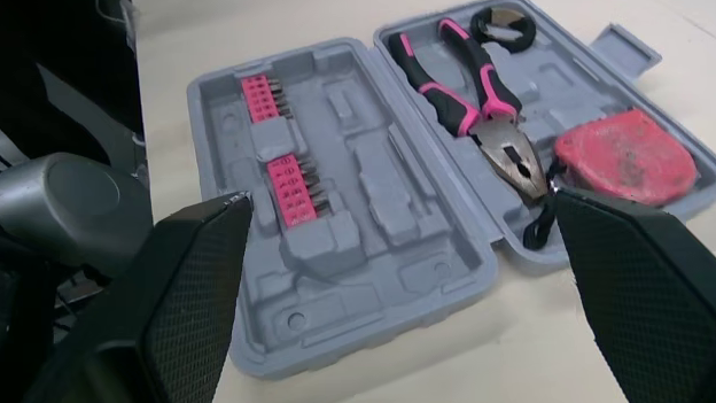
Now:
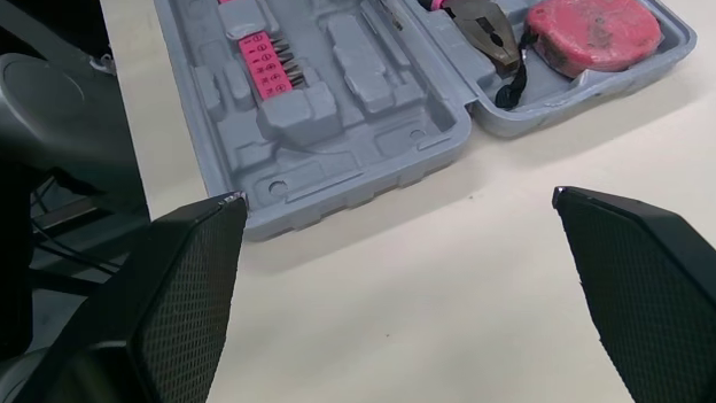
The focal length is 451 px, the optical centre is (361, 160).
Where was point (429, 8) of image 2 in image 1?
[456, 134]
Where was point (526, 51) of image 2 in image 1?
[554, 182]
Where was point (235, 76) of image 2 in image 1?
[262, 200]
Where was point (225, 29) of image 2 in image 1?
[255, 150]
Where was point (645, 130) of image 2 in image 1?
hidden
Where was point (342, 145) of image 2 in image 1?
[364, 279]
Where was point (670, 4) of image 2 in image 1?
[704, 132]
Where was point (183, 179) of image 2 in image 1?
hidden
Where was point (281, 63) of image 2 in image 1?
[307, 188]
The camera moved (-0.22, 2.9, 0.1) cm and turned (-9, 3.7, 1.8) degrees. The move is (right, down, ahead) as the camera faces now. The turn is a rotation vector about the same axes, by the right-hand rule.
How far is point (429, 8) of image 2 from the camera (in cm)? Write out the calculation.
Match in image 1: (456, 134)
Lens distortion: small
With the camera's turn undone = (456, 134) rotated by (9, -3.7, -1.8) degrees = (426, 60)
Shift in y = 60 − 8 = 52 px
Pixels from centre = 60 − 160 = -100 px
Depth = (focal length × move down − pixels from centre × move ahead) ÷ shift = (451 × 2.9 − (-100) × 0.1) ÷ 52 = (1307.9 − (-10)) ÷ 52 = 1317.9 ÷ 52 = 25.3 cm
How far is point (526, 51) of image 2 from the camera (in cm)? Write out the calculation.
Match in image 1: (554, 182)
Lens distortion: small
With the camera's turn undone = (554, 182) rotated by (9, -3.7, -1.8) degrees = (521, 106)
Shift in y = 106 − 51 = 55 px
Pixels from centre = 106 − 160 = -54 px
Depth = (focal length × move down − pixels from centre × move ahead) ÷ shift = (451 × 2.9 − (-54) × 0.1) ÷ 55 = (1307.9 − (-5.4)) ÷ 55 = 1313.3 ÷ 55 = 23.9 cm
